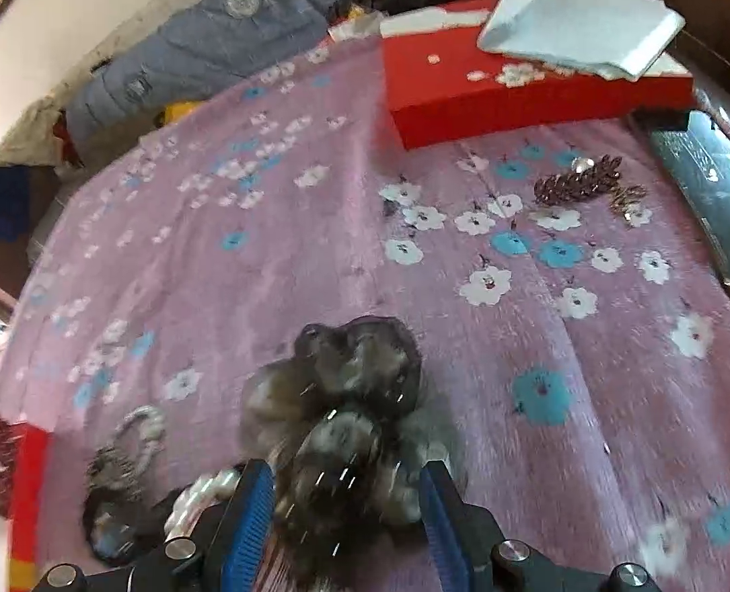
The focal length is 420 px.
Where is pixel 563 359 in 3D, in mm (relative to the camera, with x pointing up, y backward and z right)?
(-26, -170, 90)

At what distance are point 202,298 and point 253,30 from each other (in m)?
1.36

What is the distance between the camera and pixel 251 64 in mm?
1288

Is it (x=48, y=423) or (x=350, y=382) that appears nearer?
(x=350, y=382)

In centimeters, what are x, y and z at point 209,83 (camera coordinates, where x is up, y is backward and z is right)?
(82.5, -133.7, -56.0)

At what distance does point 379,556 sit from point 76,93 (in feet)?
7.31

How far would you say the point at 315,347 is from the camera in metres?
0.16

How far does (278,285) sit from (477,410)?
0.15 m

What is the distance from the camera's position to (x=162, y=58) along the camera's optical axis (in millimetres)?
1297

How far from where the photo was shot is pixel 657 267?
0.17 meters

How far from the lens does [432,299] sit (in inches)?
8.36

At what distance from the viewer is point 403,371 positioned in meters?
0.15

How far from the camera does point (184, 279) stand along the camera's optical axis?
1.013 ft

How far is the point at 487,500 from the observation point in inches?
5.82

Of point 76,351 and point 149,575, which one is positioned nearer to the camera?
point 149,575

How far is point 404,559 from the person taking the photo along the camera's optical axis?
14.5 centimetres

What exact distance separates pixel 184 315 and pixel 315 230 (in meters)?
0.11

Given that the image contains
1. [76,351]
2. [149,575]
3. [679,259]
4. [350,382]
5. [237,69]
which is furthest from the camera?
[237,69]

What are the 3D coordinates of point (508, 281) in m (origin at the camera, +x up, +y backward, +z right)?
(0.009, -0.202, 0.073)

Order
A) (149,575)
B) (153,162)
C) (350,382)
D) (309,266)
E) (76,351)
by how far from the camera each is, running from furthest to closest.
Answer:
(153,162)
(76,351)
(309,266)
(350,382)
(149,575)

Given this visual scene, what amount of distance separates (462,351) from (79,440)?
0.30m

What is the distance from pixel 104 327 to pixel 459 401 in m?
0.32

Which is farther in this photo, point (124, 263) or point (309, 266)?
point (124, 263)
